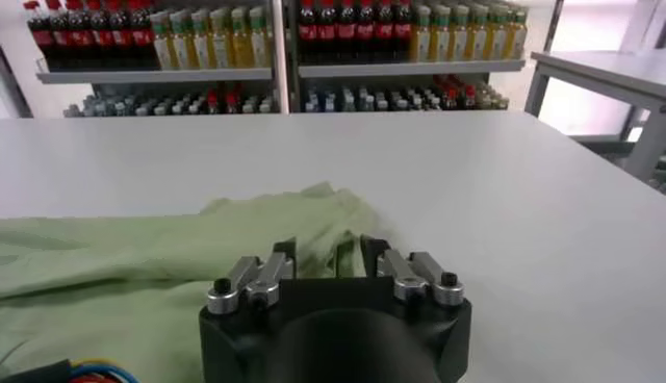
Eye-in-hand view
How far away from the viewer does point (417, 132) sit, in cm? 50.0 cm
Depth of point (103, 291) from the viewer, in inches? 9.4 in
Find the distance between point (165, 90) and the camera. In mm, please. 1555 mm
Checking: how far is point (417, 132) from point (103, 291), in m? 0.417 m
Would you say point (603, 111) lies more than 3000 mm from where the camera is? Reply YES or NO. NO
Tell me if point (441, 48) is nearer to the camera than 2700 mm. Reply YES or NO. YES
